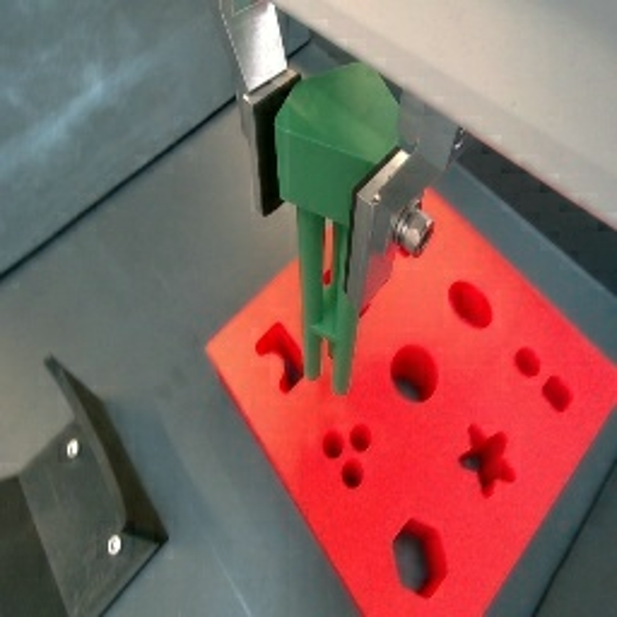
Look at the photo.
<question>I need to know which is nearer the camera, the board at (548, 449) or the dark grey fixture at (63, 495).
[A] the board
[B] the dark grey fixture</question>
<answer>A</answer>
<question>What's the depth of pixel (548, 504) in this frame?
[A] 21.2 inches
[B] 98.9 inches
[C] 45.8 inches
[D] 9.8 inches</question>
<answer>D</answer>
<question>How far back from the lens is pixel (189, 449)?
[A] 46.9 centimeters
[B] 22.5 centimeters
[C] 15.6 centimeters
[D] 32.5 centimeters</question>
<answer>D</answer>
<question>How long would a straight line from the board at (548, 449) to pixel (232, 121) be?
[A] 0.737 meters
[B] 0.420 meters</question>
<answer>B</answer>
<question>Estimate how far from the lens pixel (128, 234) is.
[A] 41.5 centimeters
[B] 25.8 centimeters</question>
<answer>A</answer>
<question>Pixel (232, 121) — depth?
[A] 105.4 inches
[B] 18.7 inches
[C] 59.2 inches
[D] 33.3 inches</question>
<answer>B</answer>
